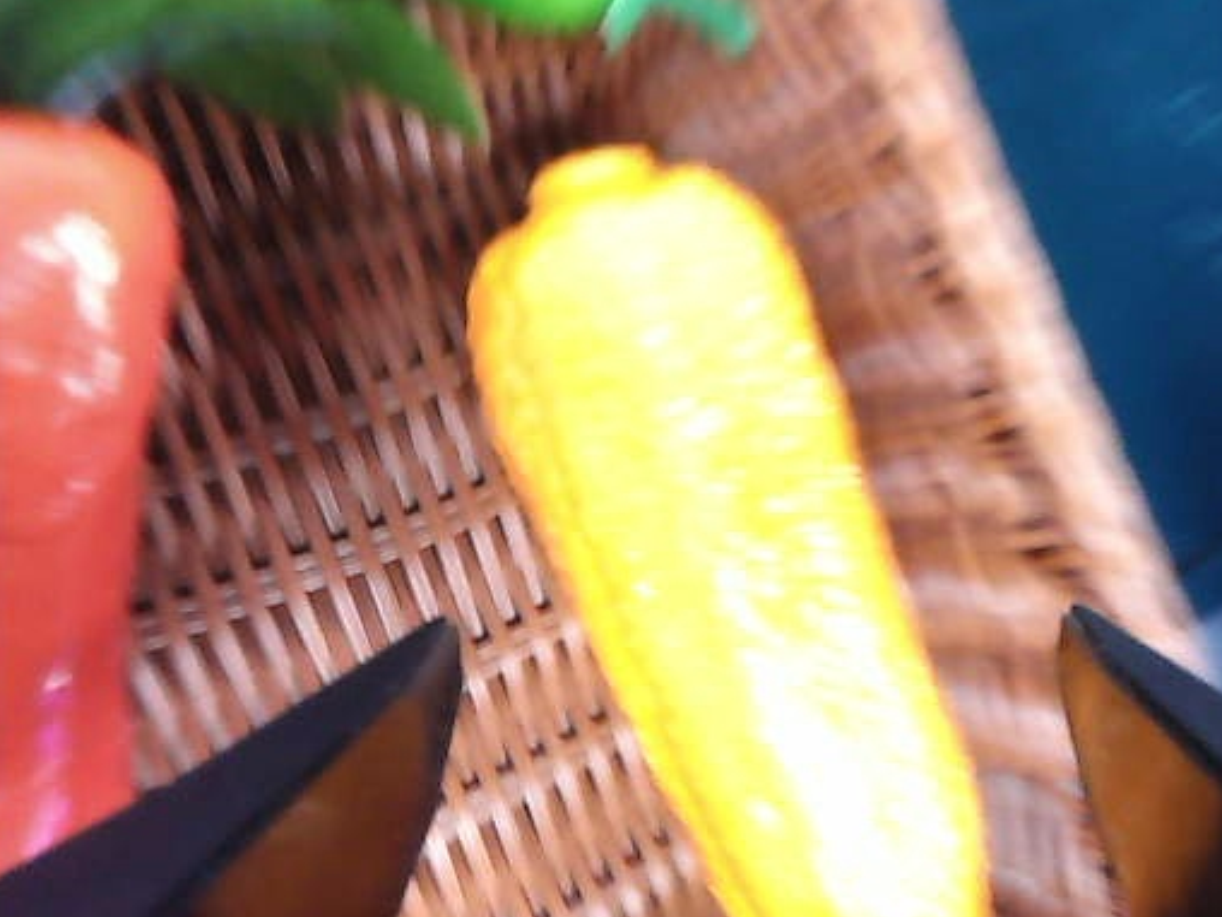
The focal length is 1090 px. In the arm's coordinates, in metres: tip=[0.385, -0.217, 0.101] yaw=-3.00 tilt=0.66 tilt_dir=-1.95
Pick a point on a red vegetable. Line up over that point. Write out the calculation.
Red vegetable: at (49, 475)
Where the gripper would land: (710, 636)
Error right in the picture ~ -0.078 m
Error up in the picture ~ 0.020 m
Picture right, in the arm's axes = (cos(yaw), sin(yaw)) = (cos(-3.00), sin(-3.00)) = (-0.990, -0.141)
Picture up, in the arm's axes = (-sin(yaw), cos(yaw)) = (0.141, -0.990)
Move = error right * picture right + error up * picture up = -0.078 * (-0.990, -0.141) + 0.020 * (0.141, -0.990) = (0.080, -0.009) m
New position = tip + move = (0.385, -0.217) + (0.080, -0.009) = (0.465, -0.226) m
Distance to move = sqrt(0.080**2 + (-0.009)**2) = 0.081 m
Lined up before moving (within 0.02 m)? 0.081 >= 0.02, so no
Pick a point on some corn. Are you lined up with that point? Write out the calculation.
Corn: at (720, 622)
Where the gripper would land: (710, 636)
Error right in the picture ~ 0.001 m
Error up in the picture ~ 0.002 m
Picture right, in the arm's axes = (cos(yaw), sin(yaw)) = (cos(-3.00), sin(-3.00)) = (-0.990, -0.141)
Picture up, in the arm's axes = (-sin(yaw), cos(yaw)) = (0.141, -0.990)
Move = error right * picture right + error up * picture up = 0.001 * (-0.990, -0.141) + 0.002 * (0.141, -0.990) = (-0.001, -0.002) m
New position = tip + move = (0.385, -0.217) + (-0.001, -0.002) = (0.384, -0.219) m
Distance to move = sqrt((-0.001)**2 + (-0.002)**2) = 0.002 m
Lined up (within 0.02 m)? 0.002 < 0.02, so yes
